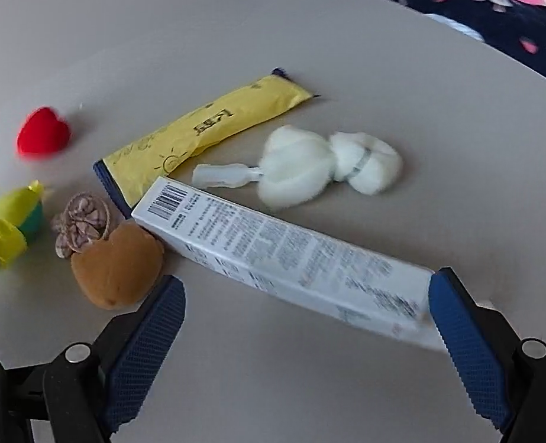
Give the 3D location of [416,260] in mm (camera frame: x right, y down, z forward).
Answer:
(69, 20, 167)

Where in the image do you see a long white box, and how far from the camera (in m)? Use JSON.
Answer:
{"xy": [294, 256], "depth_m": 0.149}

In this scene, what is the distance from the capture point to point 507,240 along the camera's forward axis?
0.540 ft

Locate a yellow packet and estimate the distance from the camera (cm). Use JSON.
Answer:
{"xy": [210, 126], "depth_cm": 21.1}

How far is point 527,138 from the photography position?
205 millimetres

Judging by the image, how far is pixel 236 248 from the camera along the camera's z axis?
154 mm

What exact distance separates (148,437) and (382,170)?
170 mm

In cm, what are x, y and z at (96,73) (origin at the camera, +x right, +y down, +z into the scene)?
(-18.2, -14.3, 31.3)

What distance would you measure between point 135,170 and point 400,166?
0.497 ft

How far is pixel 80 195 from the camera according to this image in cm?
20.0

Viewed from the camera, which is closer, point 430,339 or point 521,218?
point 430,339

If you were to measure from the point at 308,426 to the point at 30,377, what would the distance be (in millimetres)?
104

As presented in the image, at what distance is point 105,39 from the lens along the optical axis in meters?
0.336

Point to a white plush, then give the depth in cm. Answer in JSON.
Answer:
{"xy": [322, 161], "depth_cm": 18.2}

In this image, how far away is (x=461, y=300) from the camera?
0.297 ft

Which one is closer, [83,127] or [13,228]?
[13,228]

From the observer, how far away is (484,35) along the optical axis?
13.57 inches

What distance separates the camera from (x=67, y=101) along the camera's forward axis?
0.290m

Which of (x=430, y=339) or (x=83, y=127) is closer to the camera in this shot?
(x=430, y=339)

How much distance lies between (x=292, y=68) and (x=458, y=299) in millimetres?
237
